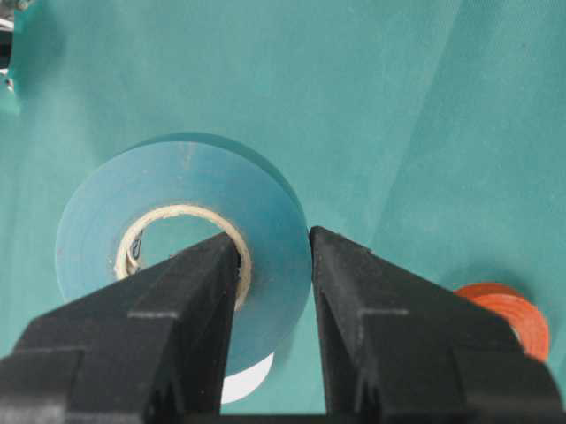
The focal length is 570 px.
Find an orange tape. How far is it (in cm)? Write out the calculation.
Position in the image: (498, 298)
Edges: (477, 283), (548, 345)
Size in pixels = sqrt((548 - 477)^2 + (345 - 283)^2) = 94 px
Physical size ≈ 6.0 cm
Distance from the camera = focal length * physical size / size in pixels = 570 * 6.0 / 94 = 36.4 cm
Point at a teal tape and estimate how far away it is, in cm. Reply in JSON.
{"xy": [152, 177], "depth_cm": 15.1}
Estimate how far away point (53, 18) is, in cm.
30.1
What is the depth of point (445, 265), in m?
0.355
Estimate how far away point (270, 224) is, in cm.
15.6
